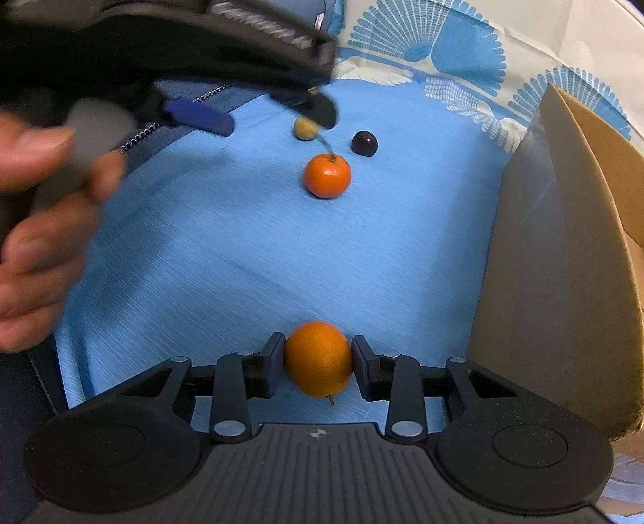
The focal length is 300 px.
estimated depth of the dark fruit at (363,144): 0.276 m.
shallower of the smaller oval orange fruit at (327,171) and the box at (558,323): The box.
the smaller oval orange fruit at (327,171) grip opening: 0.038 m.
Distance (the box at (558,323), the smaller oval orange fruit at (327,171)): 0.184 m.
